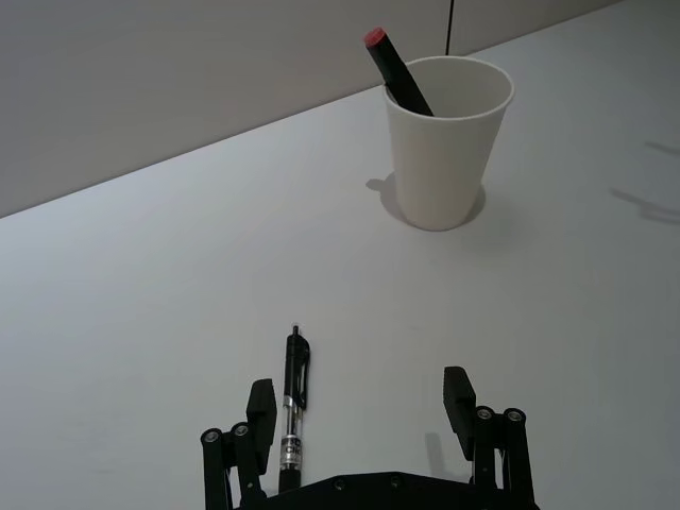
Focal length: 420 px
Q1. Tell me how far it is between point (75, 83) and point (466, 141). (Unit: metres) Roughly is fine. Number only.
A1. 0.34

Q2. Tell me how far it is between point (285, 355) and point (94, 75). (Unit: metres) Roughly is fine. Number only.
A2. 0.30

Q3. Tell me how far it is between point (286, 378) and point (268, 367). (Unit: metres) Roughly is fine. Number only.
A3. 0.02

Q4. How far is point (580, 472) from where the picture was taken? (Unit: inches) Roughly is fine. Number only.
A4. 9

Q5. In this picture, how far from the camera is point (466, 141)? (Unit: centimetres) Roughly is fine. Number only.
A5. 27

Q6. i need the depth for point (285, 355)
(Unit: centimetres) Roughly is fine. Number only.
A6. 28

